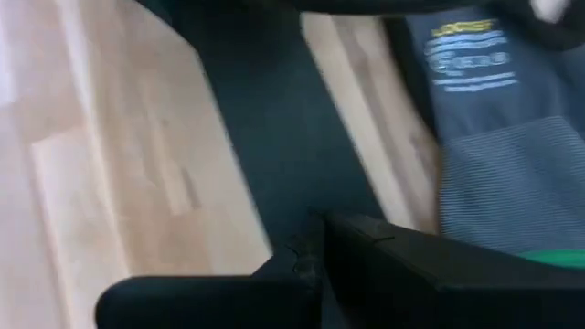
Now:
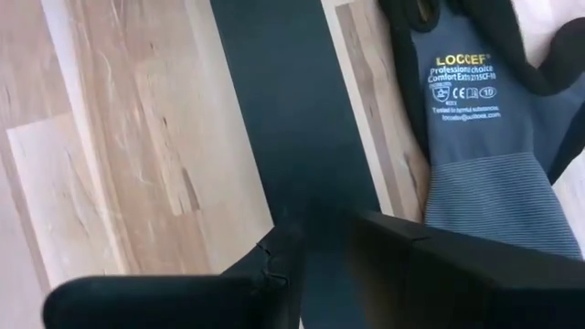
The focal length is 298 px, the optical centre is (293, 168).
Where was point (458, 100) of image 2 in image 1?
[463, 70]
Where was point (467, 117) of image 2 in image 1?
[476, 87]
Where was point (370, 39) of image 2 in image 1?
[362, 23]
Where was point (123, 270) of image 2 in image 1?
[128, 273]
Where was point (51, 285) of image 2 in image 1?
[63, 290]
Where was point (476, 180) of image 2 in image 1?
[495, 154]
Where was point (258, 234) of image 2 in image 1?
[257, 231]
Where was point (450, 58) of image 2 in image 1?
[448, 27]
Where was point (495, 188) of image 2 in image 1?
[520, 162]
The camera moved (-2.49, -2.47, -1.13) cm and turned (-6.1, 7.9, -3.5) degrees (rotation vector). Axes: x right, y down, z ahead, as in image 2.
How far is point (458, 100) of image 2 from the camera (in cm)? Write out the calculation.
Same point in image 1: (463, 70)
Lens distortion: small
With the camera's turn undone = (463, 70) rotated by (6.1, -7.9, 3.5) degrees = (424, 51)
Disparity in y = 51 - 100 = -49 px
Pixels from centre = 51 - 168 = -117 px
Depth = (focal length × move down - pixels from centre × move ahead) / disparity = (298 × (-2.47) - (-117) × (-1.13)) / (-49) = (-736.06 - 132.21) / (-49) = -868.27 / (-49) = 17.7 cm
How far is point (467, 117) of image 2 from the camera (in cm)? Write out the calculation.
Same point in image 1: (476, 87)
Lens distortion: small
With the camera's turn undone = (476, 87) rotated by (6.1, -7.9, 3.5) degrees = (433, 69)
Disparity in y = 69 - 117 = -48 px
Pixels from centre = 69 - 168 = -99 px
Depth = (focal length × move down - pixels from centre × move ahead) / disparity = (298 × (-2.47) - (-99) × (-1.13)) / (-48) = (-736.06 - 111.87) / (-48) = -847.93 / (-48) = 17.7 cm
